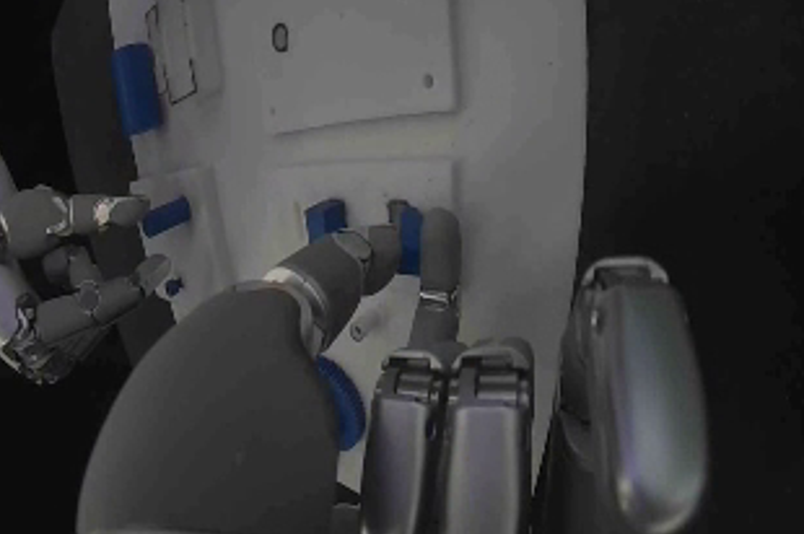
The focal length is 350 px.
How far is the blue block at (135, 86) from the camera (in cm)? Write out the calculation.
True size ≈ 5.7 cm
Edge pixels: (129, 48), (143, 132)
Size in the image = sqrt((143 - 129)^2 + (132 - 48)^2) = 85 px
Depth = focal length * true size / size in the image = 350 * 5.7 / 85 = 23.5 cm
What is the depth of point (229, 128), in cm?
20.9
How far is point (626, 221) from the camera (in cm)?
10.7
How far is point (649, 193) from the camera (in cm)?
9.8
